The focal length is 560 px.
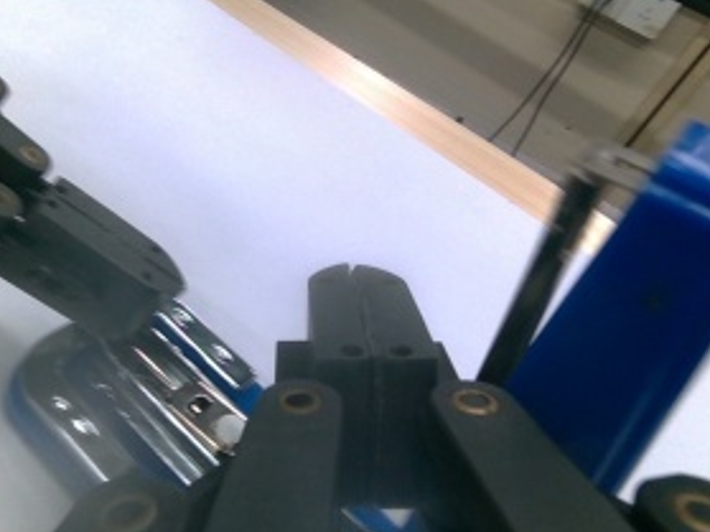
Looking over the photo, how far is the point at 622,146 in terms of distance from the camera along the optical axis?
133.4 cm

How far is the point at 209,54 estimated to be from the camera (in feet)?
1.072

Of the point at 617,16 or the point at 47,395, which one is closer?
the point at 47,395

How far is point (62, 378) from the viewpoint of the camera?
5.39 inches

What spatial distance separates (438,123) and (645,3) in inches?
39.53

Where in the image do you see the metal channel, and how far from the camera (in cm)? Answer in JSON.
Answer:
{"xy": [179, 393], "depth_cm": 14.4}

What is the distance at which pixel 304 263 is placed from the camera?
0.227m

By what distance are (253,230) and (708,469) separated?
202mm

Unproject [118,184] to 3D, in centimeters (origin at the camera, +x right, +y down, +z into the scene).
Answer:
(-9.8, -3.4, 22.1)

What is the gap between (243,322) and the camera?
0.194 m

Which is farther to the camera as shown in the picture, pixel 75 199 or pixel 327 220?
pixel 327 220

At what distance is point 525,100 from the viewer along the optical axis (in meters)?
1.367

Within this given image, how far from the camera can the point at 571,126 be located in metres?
1.352

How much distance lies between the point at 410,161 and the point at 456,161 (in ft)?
0.252

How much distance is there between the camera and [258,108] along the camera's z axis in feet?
0.988

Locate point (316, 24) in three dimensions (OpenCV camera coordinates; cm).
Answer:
(-10.7, -65.8, 151.2)

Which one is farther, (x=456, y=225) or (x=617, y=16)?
(x=617, y=16)

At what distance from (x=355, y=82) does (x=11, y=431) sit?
34.2cm
